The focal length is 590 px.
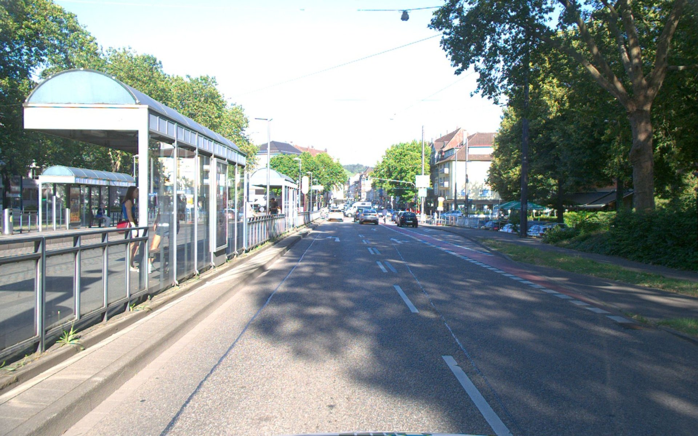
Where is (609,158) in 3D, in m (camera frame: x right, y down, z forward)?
(10.64, -2.25, 24.52)

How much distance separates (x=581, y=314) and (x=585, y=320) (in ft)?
2.02

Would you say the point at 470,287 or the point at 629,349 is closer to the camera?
the point at 629,349

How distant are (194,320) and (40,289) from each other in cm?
267

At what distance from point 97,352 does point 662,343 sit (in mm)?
6360

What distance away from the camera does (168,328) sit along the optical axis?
6.71 m

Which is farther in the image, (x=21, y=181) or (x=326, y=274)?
(x=21, y=181)

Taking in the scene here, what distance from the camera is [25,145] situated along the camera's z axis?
43758mm

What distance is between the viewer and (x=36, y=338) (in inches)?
201

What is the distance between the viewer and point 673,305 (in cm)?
987

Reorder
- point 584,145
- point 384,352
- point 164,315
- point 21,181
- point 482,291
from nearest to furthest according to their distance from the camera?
point 384,352 → point 164,315 → point 482,291 → point 584,145 → point 21,181

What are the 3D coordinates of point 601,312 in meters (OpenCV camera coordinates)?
(3.93, 1.49, 9.35)

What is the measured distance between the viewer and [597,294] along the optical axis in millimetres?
11389

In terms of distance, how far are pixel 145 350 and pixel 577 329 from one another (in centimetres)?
545

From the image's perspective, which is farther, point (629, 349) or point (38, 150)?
point (38, 150)

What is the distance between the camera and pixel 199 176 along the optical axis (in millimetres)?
10749

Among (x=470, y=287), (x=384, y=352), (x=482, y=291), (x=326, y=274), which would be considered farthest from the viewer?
(x=326, y=274)

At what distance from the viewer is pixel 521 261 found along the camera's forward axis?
18.2 m

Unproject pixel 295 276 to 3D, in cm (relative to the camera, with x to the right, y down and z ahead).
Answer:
(-133, 134, 1330)

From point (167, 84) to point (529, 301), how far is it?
70503 millimetres

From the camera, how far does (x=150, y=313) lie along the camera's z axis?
7446 millimetres

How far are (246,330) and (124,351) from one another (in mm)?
1989

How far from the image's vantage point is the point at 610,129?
2400 cm
